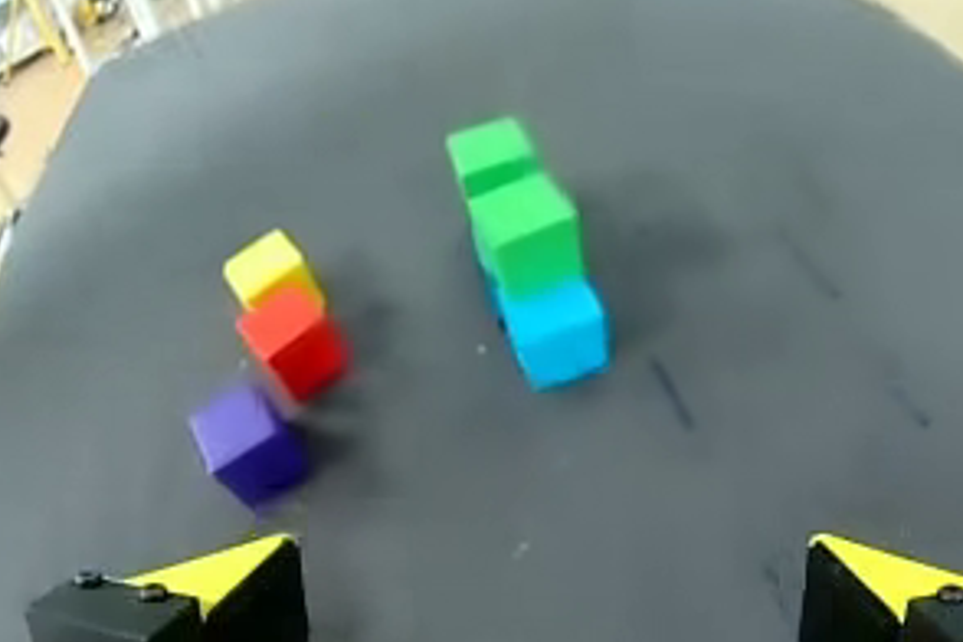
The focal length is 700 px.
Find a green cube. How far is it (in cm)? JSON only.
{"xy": [525, 221], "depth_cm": 23.2}
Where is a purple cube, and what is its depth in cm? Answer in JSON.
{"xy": [253, 450], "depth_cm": 21.6}
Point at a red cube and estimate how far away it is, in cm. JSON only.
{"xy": [289, 335], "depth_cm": 24.8}
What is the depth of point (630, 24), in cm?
45.7
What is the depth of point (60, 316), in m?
0.319
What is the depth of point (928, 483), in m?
0.211
